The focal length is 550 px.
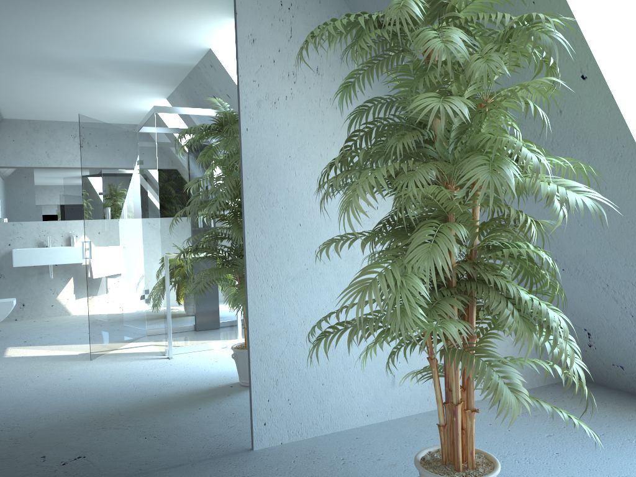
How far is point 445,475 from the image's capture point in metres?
1.79

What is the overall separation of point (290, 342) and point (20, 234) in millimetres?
1297

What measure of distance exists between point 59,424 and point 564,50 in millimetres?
2519

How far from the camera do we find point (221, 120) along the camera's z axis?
8.47ft

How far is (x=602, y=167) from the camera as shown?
2.34 meters

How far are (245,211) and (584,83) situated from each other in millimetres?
1537

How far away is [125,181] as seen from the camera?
2.40 meters

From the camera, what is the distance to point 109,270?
2.37 metres

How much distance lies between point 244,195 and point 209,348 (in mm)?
738

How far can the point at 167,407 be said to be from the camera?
8.16 feet

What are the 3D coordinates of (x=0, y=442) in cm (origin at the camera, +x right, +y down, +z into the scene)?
(-127, 82, 220)

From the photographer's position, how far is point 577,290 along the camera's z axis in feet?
9.87

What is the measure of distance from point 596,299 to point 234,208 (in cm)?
197

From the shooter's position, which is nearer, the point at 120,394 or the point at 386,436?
the point at 120,394

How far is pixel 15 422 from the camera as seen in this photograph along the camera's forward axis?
2.23 m

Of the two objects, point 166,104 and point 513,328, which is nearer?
point 513,328

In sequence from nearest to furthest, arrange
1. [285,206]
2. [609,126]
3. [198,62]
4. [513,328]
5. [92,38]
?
1. [513,328]
2. [609,126]
3. [92,38]
4. [198,62]
5. [285,206]

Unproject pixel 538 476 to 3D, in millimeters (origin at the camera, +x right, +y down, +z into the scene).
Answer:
(916, 988, 2284)

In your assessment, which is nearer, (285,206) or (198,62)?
(198,62)

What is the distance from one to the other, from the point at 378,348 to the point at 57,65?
6.66 feet

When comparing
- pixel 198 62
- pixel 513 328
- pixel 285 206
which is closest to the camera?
pixel 513 328

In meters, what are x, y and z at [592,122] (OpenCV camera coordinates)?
(1.11, -0.47, 2.23)

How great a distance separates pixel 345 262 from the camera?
113 inches
